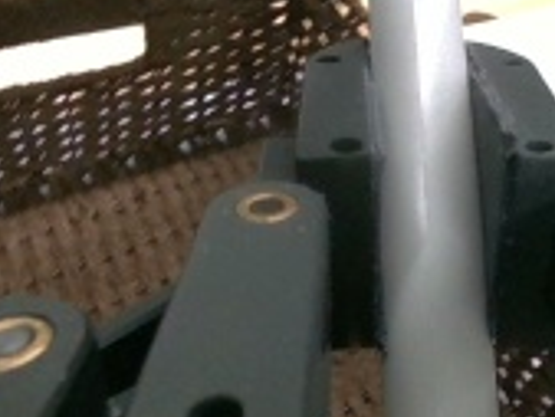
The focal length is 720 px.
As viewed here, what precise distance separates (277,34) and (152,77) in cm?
7.3

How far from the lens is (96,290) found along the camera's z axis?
358 millimetres

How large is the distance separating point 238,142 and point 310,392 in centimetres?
38.5

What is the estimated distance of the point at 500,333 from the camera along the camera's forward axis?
0.309 feet

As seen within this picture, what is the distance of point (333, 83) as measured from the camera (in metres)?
0.10

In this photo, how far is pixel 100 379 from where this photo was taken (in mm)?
70

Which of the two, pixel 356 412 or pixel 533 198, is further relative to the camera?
pixel 356 412

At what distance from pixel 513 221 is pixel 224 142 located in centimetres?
35.8

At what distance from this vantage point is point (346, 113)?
9.6 centimetres

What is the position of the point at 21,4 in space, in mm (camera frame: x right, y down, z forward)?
(-108, -88, 318)

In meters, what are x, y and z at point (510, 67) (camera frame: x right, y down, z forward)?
(0.036, -0.022, 0.105)

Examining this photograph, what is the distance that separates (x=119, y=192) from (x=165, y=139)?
0.144ft

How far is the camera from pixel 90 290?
0.36 m

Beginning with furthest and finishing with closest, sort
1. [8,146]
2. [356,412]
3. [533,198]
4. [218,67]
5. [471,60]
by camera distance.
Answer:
[218,67] → [8,146] → [356,412] → [471,60] → [533,198]

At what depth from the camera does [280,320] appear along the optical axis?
0.211ft

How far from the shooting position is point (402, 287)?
9.7 centimetres

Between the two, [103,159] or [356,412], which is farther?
[103,159]

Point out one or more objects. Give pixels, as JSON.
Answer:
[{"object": "slot handle", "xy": [54, 54]}]
